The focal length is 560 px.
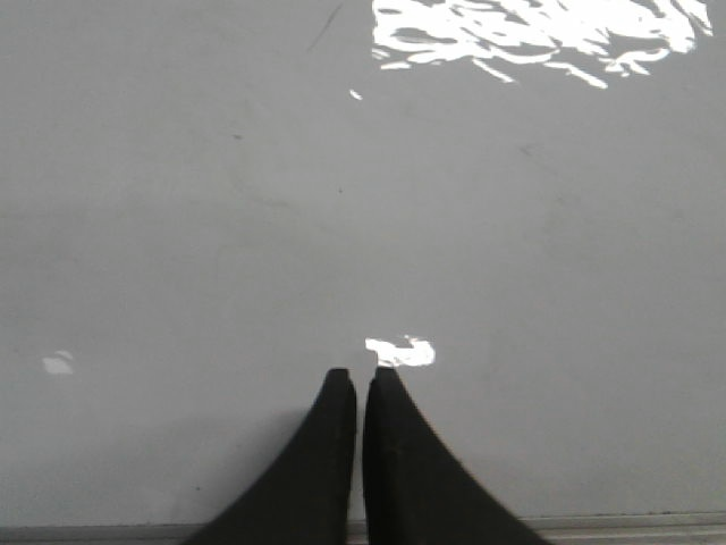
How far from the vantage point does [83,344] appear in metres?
0.145

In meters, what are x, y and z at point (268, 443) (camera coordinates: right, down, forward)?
(-0.025, 0.050, 0.145)

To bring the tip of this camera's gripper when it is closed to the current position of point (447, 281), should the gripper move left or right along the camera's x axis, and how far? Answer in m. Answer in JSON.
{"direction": "right", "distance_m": 0.023}

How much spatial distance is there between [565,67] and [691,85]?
3.6cm

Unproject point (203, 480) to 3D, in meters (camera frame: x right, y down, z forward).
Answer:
(-0.041, 0.059, 0.144)

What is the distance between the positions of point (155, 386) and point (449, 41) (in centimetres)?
12.3

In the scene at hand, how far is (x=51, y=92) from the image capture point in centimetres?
15.1

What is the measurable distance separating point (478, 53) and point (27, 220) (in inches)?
5.08

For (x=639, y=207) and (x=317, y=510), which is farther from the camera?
(x=639, y=207)

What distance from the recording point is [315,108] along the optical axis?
154mm

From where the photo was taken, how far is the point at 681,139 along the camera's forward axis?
0.516ft

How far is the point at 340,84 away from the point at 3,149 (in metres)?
0.091

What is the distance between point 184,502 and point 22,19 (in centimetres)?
13.5

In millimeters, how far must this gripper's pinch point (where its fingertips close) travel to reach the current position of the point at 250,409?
42

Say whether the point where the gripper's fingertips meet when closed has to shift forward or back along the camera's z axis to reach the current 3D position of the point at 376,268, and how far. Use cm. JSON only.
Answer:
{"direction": "forward", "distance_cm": 3.4}

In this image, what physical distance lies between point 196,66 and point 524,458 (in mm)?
137

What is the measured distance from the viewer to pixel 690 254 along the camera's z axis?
154mm

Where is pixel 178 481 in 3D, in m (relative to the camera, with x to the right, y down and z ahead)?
(-0.047, 0.059, 0.143)

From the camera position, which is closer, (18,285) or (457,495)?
(457,495)

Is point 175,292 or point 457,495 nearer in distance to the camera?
point 457,495

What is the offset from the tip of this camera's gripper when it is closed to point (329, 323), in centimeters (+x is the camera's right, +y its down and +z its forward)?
(-0.9, -1.4, 3.2)

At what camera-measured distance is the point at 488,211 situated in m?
0.153

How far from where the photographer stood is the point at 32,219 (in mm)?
147

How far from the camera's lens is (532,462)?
0.485 feet

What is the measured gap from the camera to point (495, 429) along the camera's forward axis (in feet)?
0.486
